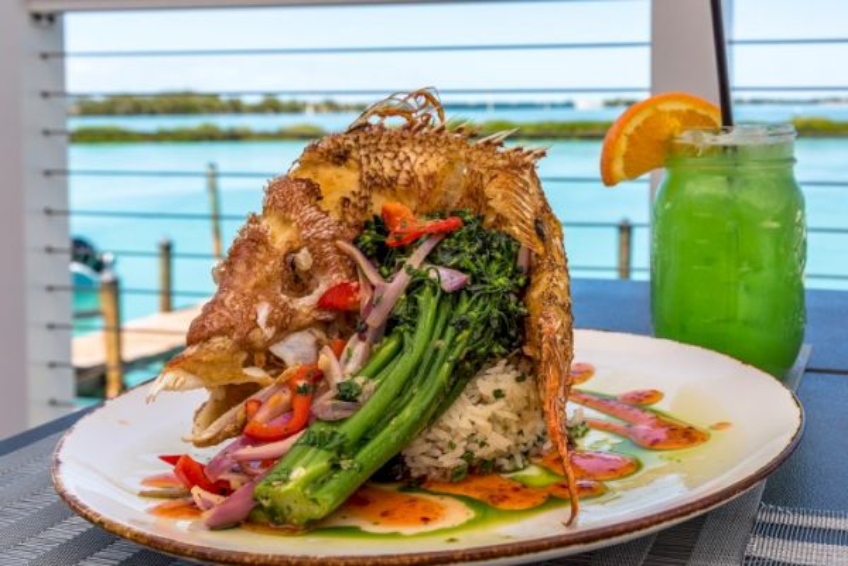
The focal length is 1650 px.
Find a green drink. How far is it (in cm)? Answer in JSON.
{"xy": [731, 245], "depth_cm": 81.6}
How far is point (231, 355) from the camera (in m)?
0.672
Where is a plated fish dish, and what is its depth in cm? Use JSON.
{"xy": [380, 328], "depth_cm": 68.4}
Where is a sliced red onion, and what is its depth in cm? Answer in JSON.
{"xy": [399, 283], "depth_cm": 69.4}
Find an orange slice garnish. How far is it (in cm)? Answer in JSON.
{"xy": [652, 133], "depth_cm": 83.9}
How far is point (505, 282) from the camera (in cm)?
69.9
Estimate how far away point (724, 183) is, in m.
0.814
